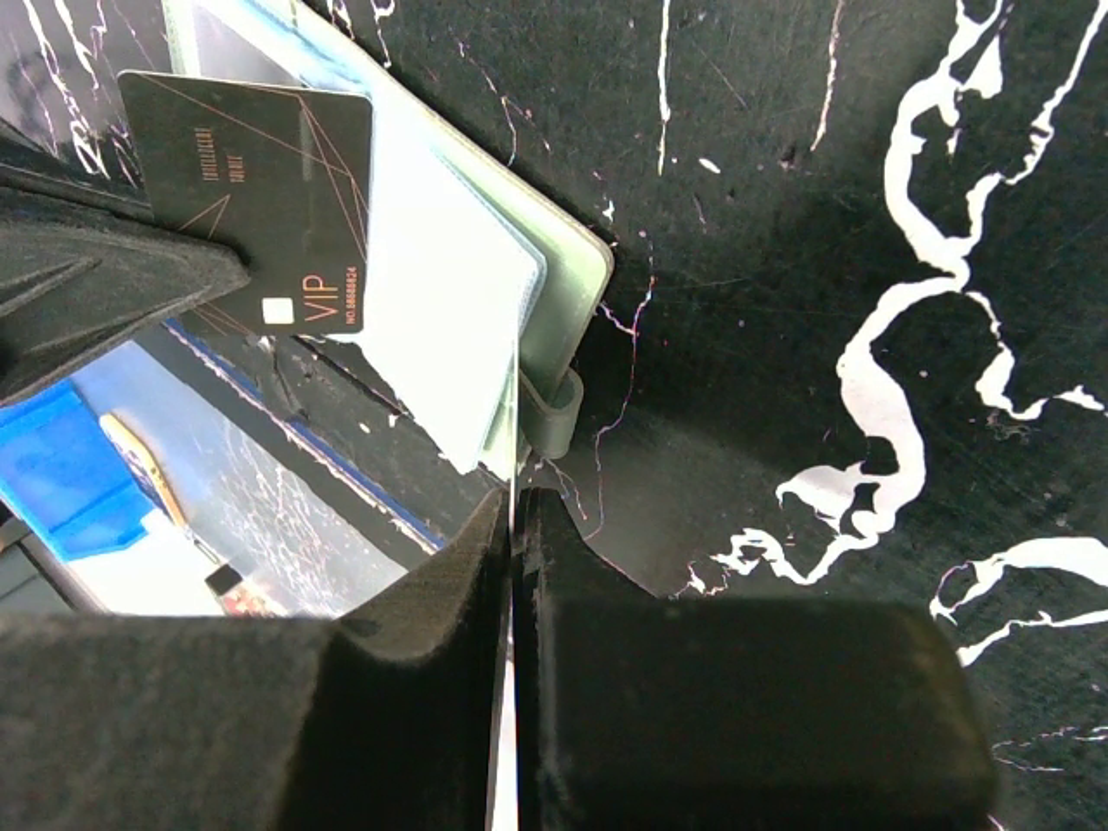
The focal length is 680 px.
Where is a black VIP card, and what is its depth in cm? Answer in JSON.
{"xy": [255, 168], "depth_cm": 16.9}
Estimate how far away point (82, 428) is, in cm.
73.5
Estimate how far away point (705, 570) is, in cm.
18.8
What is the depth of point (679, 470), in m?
0.172
